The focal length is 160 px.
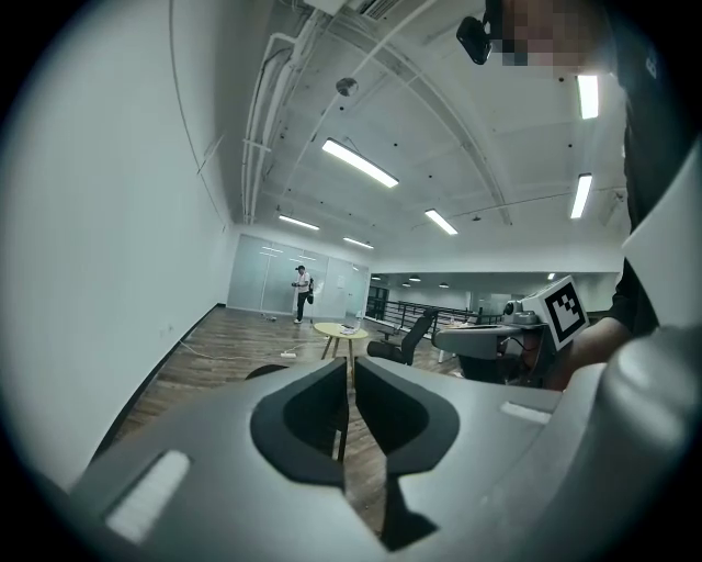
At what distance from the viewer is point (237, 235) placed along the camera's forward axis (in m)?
4.34

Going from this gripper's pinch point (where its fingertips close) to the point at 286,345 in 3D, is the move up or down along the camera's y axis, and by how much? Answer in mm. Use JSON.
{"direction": "down", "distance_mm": 1154}

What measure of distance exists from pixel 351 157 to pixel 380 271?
4.30m

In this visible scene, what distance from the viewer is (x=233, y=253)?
4.29m

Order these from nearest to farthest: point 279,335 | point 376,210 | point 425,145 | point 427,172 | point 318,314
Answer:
point 425,145
point 427,172
point 279,335
point 376,210
point 318,314

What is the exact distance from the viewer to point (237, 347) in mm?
2112

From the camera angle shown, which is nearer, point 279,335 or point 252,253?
point 279,335

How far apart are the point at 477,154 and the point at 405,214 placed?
2.74 meters

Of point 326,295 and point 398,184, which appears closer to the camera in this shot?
point 398,184

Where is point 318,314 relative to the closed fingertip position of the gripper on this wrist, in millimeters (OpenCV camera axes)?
(-1042, 1220, 5400)

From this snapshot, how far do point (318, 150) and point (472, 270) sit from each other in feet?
14.86

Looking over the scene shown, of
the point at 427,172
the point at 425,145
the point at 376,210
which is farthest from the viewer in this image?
the point at 376,210

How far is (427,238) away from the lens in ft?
15.82

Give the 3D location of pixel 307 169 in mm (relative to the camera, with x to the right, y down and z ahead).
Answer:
(-904, -2356, 3208)

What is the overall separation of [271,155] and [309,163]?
2.673 ft

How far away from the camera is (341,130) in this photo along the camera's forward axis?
2082 mm

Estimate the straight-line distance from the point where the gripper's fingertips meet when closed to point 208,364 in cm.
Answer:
227.5

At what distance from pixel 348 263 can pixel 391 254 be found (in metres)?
1.56

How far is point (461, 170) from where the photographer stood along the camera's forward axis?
7.529 ft

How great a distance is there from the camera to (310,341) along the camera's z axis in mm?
3163

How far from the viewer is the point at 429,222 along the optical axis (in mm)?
4436

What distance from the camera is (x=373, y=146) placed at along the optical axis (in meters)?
2.33

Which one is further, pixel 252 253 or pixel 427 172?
pixel 252 253

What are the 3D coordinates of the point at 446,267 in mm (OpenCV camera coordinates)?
(2779, -279, 4311)

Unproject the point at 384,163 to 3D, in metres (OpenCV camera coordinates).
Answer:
(0.649, -2.097, 2.663)

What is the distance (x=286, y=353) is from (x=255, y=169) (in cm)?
290.3

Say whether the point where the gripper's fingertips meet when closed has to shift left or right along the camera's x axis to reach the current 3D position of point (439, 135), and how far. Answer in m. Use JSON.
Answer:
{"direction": "right", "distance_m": 1.291}
